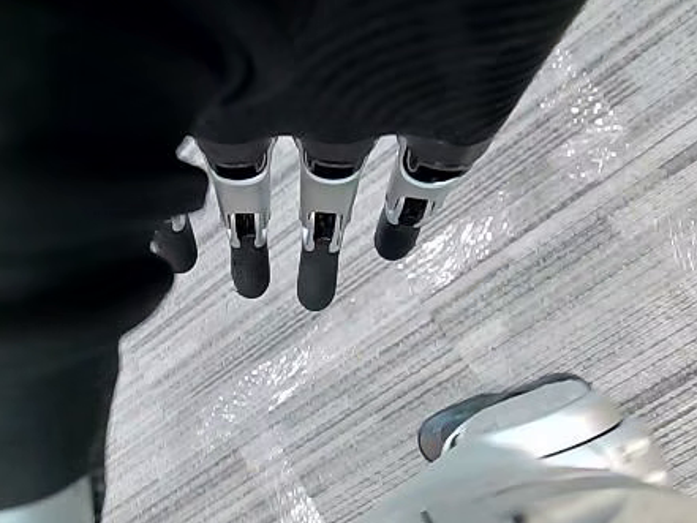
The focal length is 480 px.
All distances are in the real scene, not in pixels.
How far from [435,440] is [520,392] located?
0.105 meters

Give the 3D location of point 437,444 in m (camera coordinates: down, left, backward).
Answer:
(0.190, -0.091, -0.495)

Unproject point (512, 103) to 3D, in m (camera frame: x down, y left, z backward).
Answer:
(-0.028, -0.029, -0.095)

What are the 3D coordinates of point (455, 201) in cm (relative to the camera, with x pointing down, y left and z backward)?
(-6.5, -11.8, -57.3)

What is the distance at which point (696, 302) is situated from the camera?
51.7 cm

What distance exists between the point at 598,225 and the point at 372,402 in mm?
302

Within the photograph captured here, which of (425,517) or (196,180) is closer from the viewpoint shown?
(196,180)

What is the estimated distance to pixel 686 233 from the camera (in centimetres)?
52.9

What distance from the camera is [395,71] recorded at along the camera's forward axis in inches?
2.69

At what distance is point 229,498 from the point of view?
0.569 metres

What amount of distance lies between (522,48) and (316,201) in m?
0.087

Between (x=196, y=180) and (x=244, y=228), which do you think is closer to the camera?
(x=196, y=180)

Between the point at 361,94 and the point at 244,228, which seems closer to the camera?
the point at 361,94

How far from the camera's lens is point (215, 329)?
0.612m

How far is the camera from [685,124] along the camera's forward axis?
1.794 feet

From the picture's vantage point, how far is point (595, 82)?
1.865 ft

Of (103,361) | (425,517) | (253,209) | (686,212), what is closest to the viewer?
(103,361)

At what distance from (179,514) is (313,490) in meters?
0.192

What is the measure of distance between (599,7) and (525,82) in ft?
1.956

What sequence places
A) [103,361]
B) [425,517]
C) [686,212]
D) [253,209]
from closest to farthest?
[103,361]
[425,517]
[253,209]
[686,212]

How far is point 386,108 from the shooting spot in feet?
0.250

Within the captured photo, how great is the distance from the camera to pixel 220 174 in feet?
0.433

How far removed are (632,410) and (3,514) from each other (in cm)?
57.4
